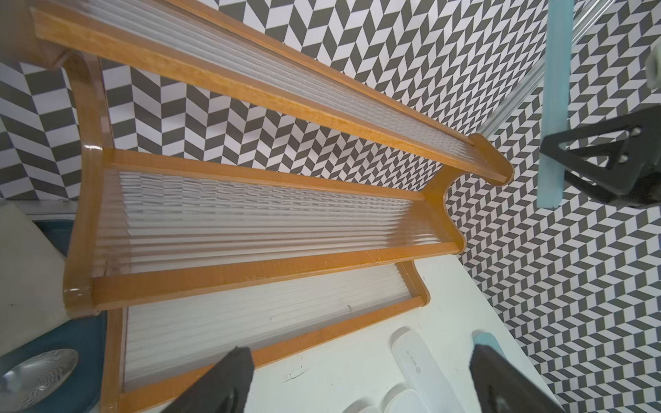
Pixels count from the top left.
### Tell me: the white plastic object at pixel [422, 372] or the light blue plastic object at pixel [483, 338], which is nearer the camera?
the white plastic object

